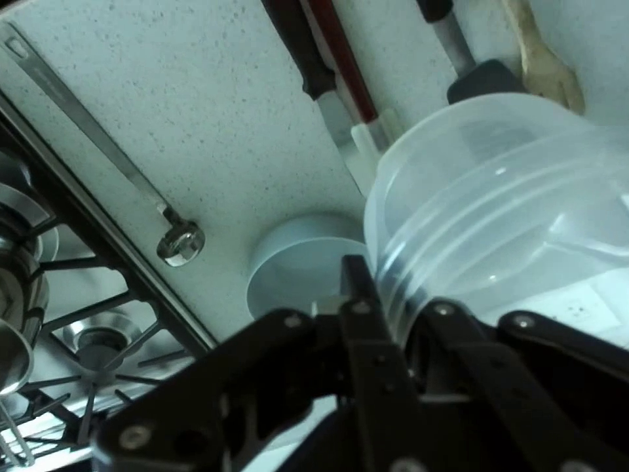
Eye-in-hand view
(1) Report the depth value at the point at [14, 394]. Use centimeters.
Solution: 67.4 centimeters.
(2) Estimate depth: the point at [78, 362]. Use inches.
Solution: 25.9 inches.
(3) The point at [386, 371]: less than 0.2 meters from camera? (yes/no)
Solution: Yes.
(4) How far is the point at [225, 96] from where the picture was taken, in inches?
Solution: 18.3 inches.
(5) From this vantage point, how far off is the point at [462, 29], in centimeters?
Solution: 46.6 centimeters.
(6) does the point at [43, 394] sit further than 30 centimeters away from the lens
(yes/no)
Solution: Yes.
